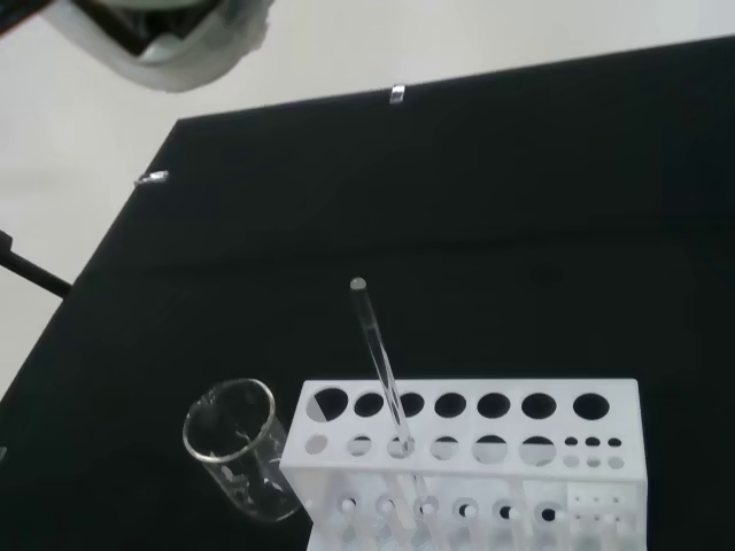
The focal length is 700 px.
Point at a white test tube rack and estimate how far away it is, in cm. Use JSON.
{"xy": [524, 464], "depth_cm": 41.9}
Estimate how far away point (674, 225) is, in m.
0.66
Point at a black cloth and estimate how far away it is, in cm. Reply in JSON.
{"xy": [532, 218], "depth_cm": 71.2}
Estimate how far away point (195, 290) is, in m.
0.76
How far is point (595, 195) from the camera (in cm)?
71.3
